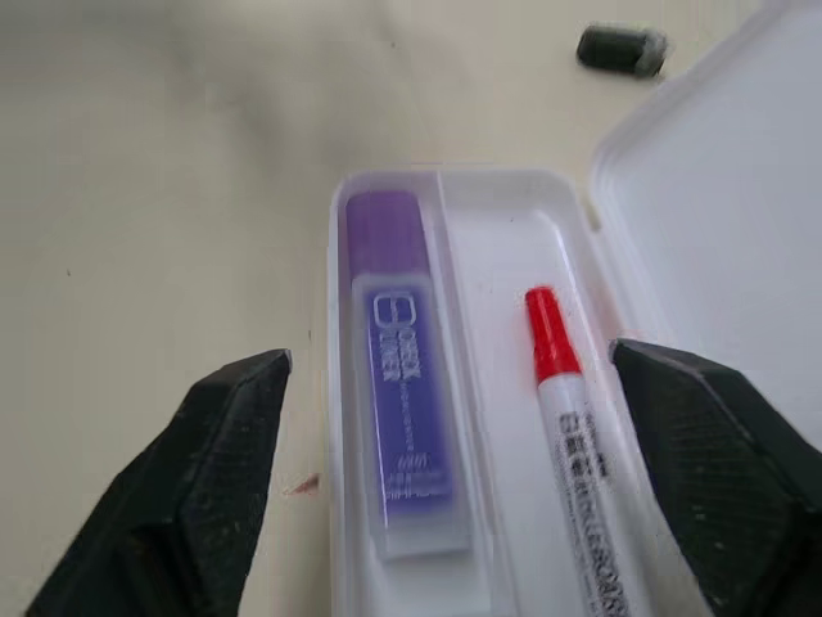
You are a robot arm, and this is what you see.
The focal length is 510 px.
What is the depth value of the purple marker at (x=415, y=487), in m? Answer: 0.131 m
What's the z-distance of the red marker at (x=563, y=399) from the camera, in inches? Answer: 5.9 in
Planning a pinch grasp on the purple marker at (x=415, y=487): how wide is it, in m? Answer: 0.027 m
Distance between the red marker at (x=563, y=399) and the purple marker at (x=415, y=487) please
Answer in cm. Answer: 5.2 cm
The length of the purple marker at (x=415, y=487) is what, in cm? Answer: 11.6 cm
